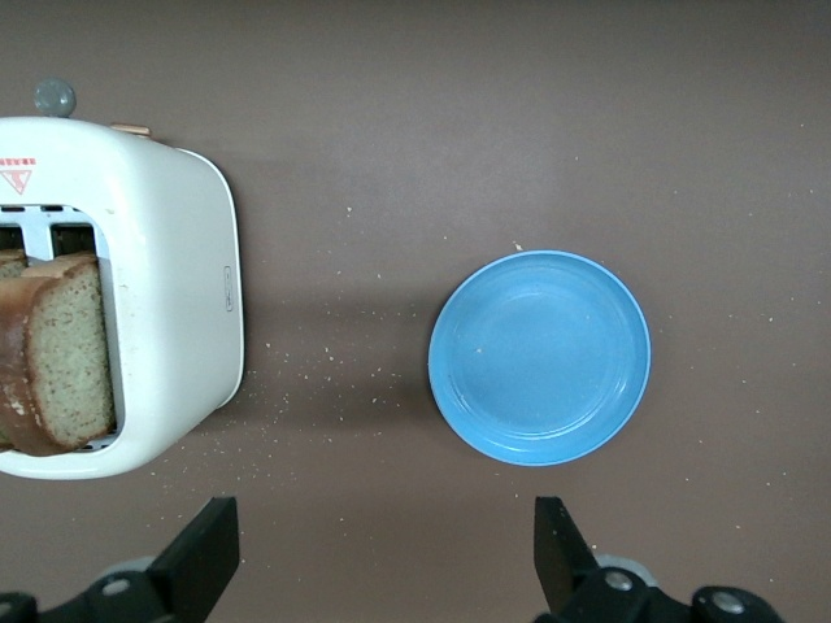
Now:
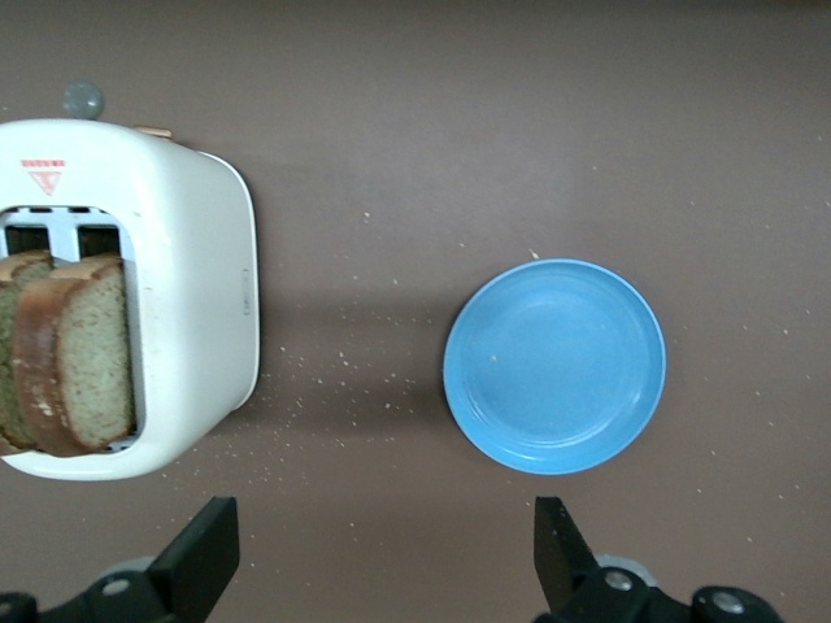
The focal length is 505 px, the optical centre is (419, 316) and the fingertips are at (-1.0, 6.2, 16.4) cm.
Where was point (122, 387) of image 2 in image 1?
[100, 385]
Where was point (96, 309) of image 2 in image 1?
[70, 308]
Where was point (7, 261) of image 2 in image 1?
out of view
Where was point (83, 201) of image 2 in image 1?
[56, 200]
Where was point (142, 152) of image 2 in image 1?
[115, 150]
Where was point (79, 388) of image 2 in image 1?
[54, 387]
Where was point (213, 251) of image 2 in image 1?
[192, 248]
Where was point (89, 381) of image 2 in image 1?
[64, 380]
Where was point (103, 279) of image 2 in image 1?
[77, 278]
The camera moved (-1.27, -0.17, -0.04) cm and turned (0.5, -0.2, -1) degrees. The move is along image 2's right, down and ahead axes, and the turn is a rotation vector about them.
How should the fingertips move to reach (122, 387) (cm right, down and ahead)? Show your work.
Same point in image 1: (100, 385)
Lens distortion: small, but the shift is too small to rely on once the turn is undone
Depth: about 30.0 cm
Right of the camera: about -17.8 cm
Down from the camera: about 4.2 cm
Offset = (right, down, depth) - fingertips = (-17.8, 4.2, 30.0) - (-1.0, 6.2, 16.4) = (-16.8, -2.0, 13.6) cm
Between the fingers? no
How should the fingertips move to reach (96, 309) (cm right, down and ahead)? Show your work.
Same point in image 1: (70, 308)
Lens distortion: small, but the shift is too small to rely on once the turn is undone
Depth: about 27.4 cm
Right of the camera: about -17.7 cm
Down from the camera: about -0.4 cm
Offset = (right, down, depth) - fingertips = (-17.7, -0.4, 27.4) - (-1.0, 6.2, 16.4) = (-16.7, -6.6, 11.0) cm
Between the fingers? no
